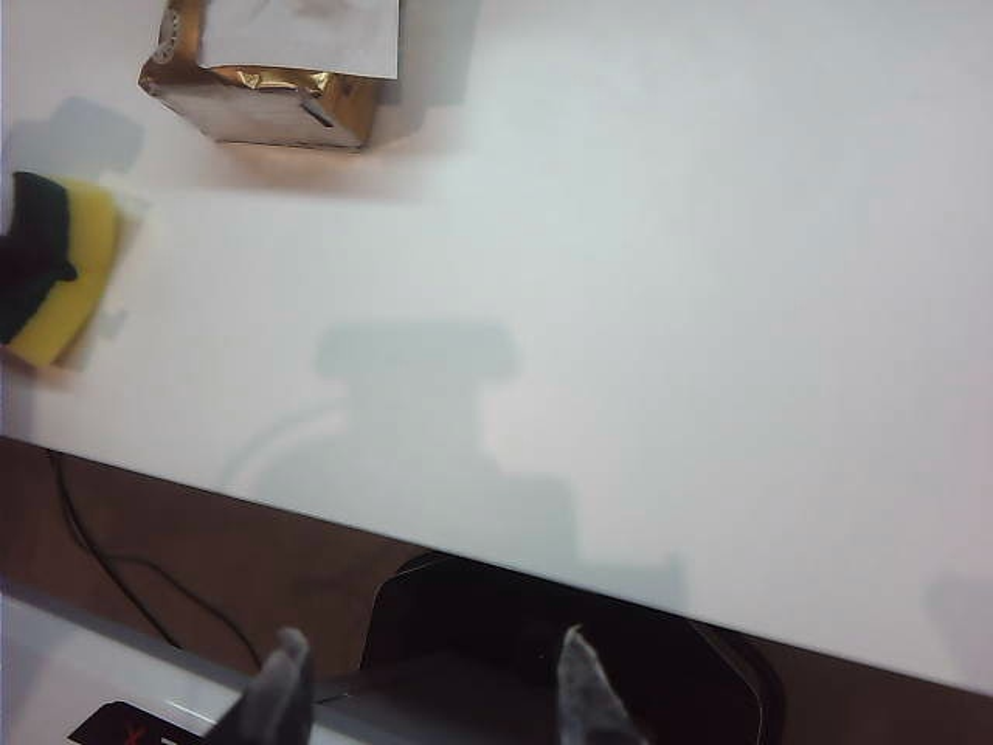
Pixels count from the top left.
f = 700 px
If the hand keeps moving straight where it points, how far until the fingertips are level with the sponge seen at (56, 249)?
290mm forward.
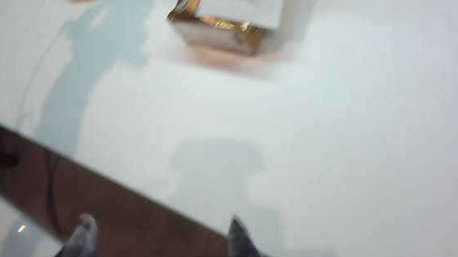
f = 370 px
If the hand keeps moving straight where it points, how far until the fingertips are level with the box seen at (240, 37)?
283mm forward.
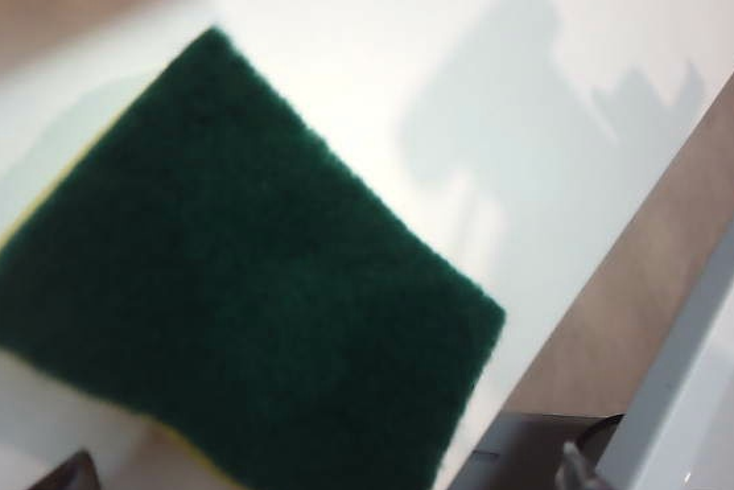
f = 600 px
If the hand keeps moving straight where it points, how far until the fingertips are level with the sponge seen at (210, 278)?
31mm forward.
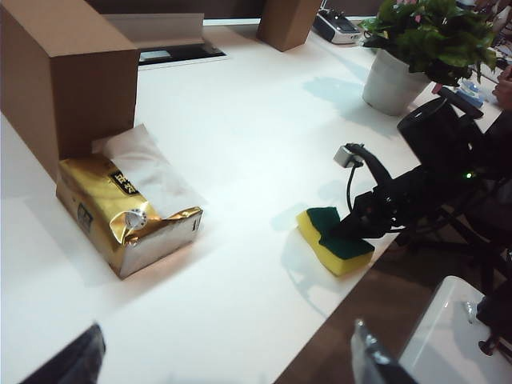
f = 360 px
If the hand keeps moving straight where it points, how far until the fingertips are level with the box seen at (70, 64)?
288mm forward.
